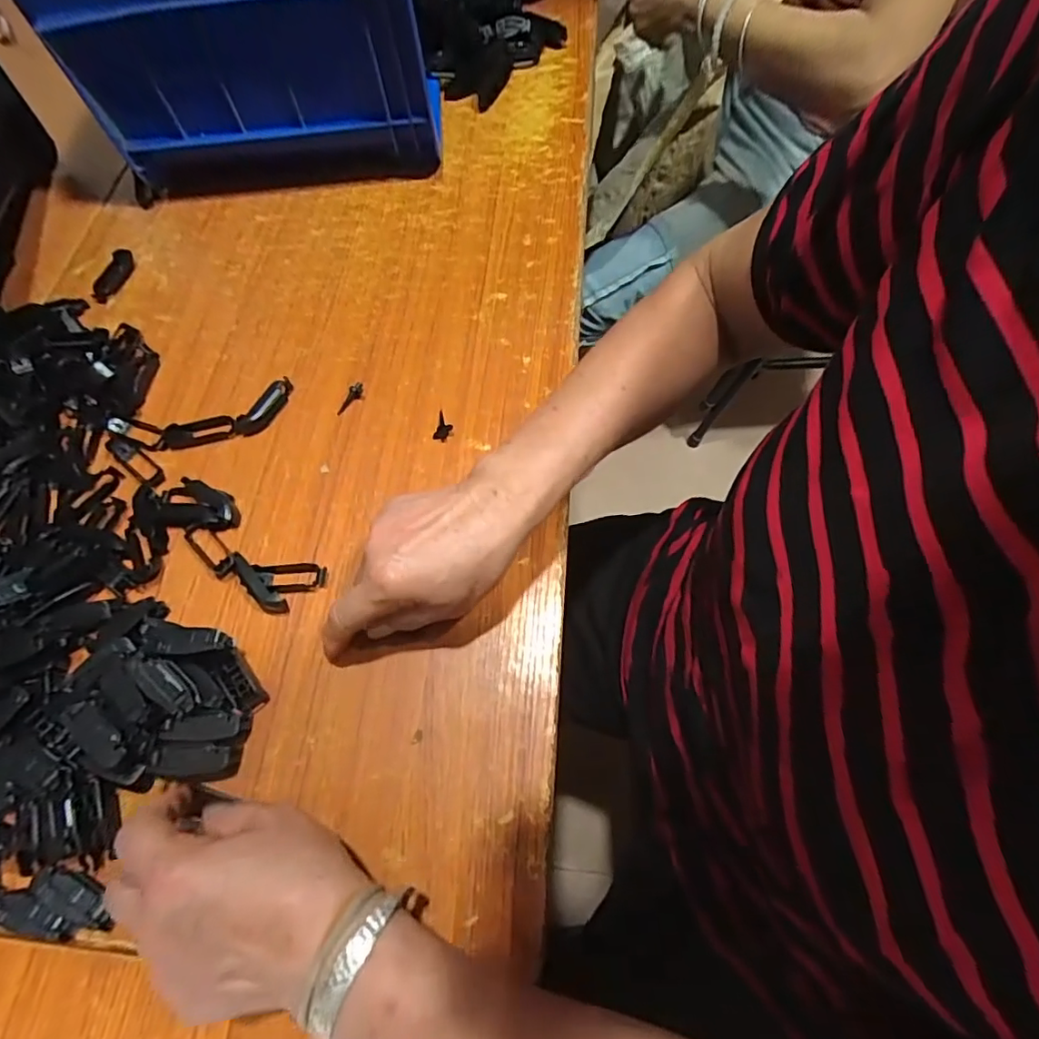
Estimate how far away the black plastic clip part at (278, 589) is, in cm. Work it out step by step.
Endpoints: (228, 570), (325, 583)
True size ≈ 6.9 cm
Size in pixels = √((325 − 228)² + (583 − 570)²) = 98 px
Focal length ≈ 540 px
Distance = focal length × true size ÷ size in pixels = 540 × 6.9 ÷ 98 = 38.0 cm
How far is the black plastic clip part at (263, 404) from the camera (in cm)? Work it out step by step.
Endpoints: (237, 436), (291, 383)
True size ≈ 6.2 cm
Size in pixels = √((291 − 237)² + (436 − 383)²) = 76 px
Distance = focal length × true size ÷ size in pixels = 540 × 6.2 ÷ 76 = 44.1 cm
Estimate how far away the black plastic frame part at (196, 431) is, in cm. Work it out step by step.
Endpoints: (158, 440), (235, 427)
True size ≈ 6.3 cm
Size in pixels = √((235 − 158)² + (440 − 427)²) = 78 px
Distance = focal length × true size ÷ size in pixels = 540 × 6.3 ÷ 78 = 43.6 cm
